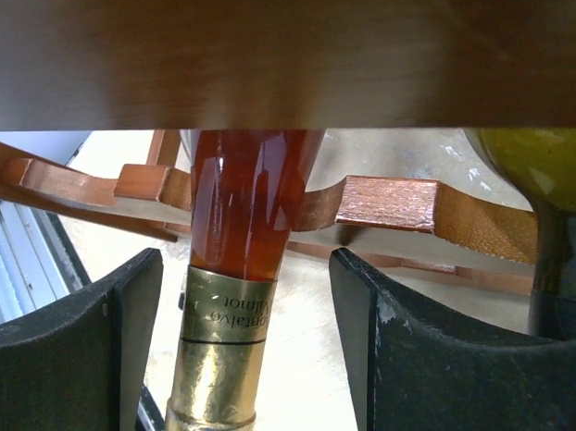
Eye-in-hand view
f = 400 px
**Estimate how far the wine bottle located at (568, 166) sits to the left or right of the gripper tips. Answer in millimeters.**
65 mm to the right.

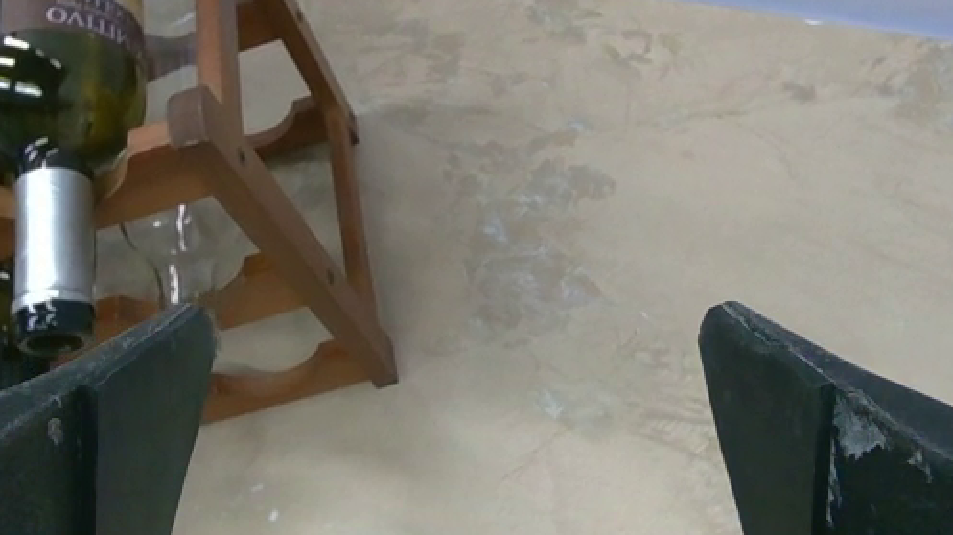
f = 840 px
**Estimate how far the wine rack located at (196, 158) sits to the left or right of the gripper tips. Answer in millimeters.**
104 mm to the left.

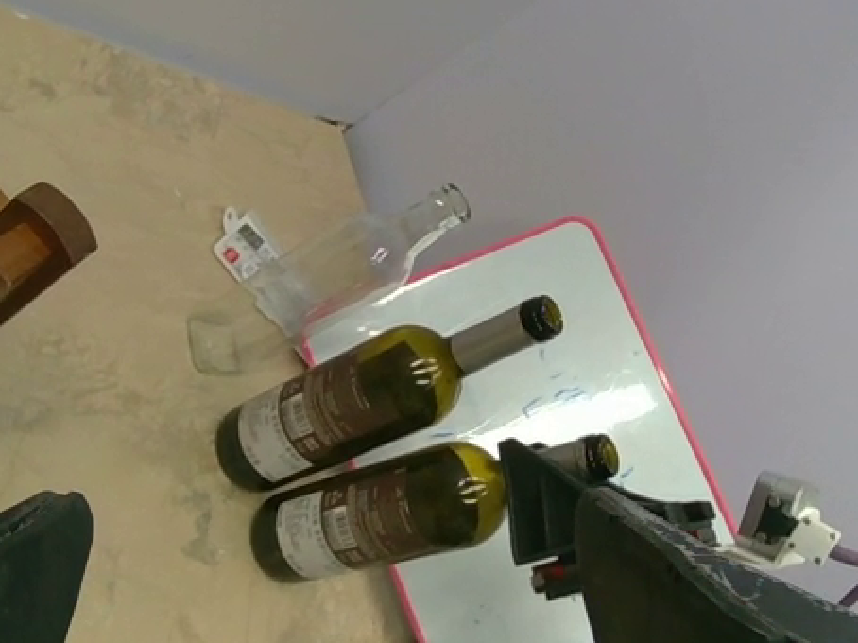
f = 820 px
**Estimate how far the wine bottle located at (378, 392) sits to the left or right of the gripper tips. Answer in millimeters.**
13 mm to the right.

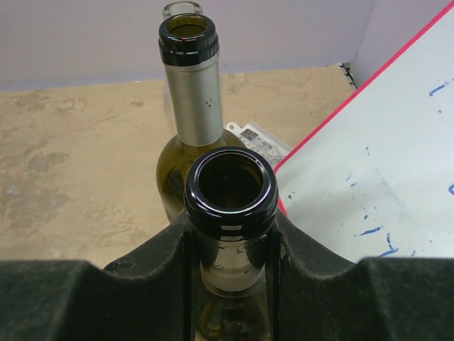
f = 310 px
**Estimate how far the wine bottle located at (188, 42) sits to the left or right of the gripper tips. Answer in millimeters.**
21 mm to the left.

